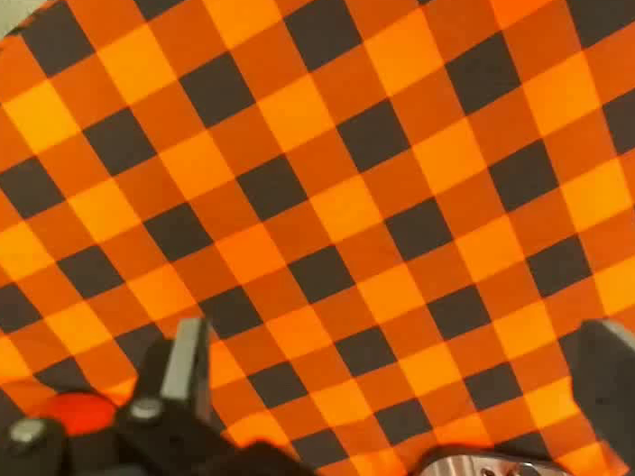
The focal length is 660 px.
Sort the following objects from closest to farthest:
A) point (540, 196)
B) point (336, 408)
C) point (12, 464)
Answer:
point (12, 464) < point (540, 196) < point (336, 408)

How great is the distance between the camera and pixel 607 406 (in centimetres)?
15.1

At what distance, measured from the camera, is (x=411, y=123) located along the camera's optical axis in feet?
1.571

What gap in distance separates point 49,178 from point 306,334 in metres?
0.240

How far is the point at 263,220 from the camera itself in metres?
0.509

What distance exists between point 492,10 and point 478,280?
0.201m

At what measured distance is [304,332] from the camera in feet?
1.813

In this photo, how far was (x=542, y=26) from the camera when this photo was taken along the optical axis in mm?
453

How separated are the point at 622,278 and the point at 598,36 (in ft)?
0.618

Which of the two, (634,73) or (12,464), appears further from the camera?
(634,73)

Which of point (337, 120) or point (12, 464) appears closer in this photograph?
point (12, 464)

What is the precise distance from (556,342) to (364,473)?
212 millimetres

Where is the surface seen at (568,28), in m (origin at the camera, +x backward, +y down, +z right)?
(-0.454, -0.136, 0.163)

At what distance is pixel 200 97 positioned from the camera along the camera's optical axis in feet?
1.535

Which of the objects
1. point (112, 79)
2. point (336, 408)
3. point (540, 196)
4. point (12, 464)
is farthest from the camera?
point (336, 408)

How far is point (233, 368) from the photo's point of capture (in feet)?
1.860

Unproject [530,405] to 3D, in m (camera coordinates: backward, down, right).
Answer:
(-0.587, 0.146, 0.185)

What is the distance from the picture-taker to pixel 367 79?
1.526 feet

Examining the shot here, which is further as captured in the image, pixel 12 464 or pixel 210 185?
pixel 210 185

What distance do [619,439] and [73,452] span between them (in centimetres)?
11.2

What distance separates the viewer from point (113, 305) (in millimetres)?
540

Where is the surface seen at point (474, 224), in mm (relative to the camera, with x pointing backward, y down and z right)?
(-512, -10, 118)

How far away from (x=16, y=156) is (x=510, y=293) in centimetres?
39.7
